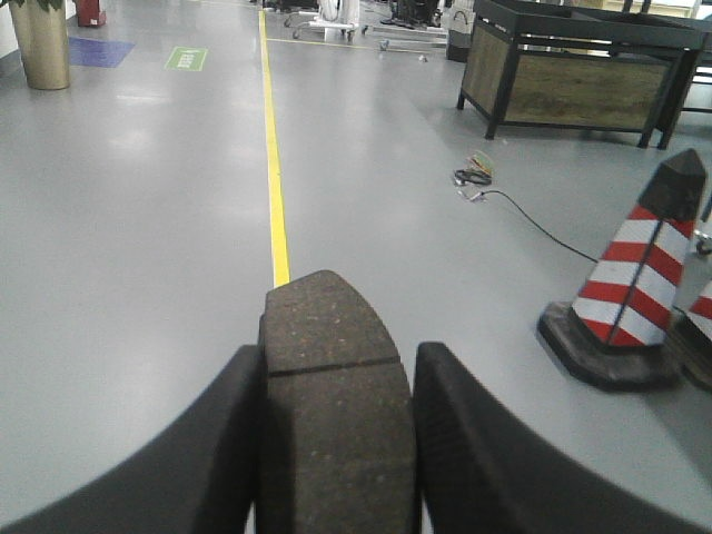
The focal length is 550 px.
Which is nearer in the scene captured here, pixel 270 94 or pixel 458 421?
pixel 458 421

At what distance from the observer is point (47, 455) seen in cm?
121.1

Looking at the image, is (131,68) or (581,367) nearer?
(581,367)

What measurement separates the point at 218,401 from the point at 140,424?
4.442ft

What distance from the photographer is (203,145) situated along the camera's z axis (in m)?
2.869

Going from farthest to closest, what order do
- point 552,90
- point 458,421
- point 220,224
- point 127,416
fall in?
point 552,90
point 220,224
point 127,416
point 458,421

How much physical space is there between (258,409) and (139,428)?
1.332 m

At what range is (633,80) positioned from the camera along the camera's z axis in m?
3.393

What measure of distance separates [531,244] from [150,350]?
156.7 cm

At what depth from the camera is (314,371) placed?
0.387 ft

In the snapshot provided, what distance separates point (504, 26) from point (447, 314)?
2201mm

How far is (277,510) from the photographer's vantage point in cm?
10.4

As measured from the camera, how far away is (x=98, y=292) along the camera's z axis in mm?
1723

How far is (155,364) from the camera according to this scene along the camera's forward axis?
1478 mm

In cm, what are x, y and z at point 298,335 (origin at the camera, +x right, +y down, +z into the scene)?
(-1.0, 2.1, 12.8)

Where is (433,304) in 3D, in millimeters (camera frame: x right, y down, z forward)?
(310, 208, 1864)

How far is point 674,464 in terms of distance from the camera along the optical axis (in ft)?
4.540

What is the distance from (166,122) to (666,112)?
311.8 centimetres

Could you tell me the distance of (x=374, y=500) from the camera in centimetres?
10.4

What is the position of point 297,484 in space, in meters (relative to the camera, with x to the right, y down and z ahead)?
(-0.008, 0.046, 0.105)

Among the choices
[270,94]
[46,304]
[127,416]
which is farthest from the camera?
[270,94]

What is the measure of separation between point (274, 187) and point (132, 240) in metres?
0.726

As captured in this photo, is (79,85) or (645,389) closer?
(645,389)
